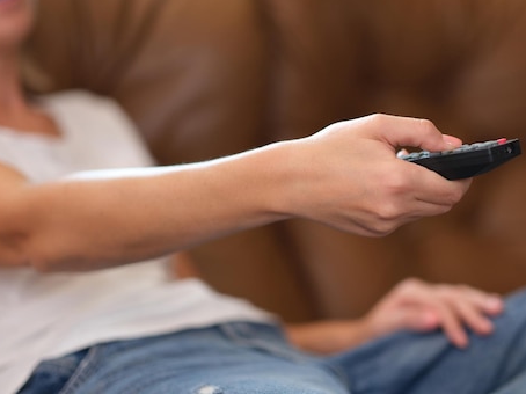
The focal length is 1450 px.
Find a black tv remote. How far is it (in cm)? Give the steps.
Position in the image: (467, 158)
Edges: (401, 158), (520, 151)
Size in the image = sqrt((520 - 401)**2 + (158 - 151)**2) = 119 px
Actual size ~ 9.0 cm
Distance = focal length * actual size / size in the image = 1450 * 9.0 / 119 = 109.7 cm
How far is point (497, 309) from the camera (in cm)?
147.9
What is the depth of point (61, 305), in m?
1.400
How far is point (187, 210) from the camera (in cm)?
117.0
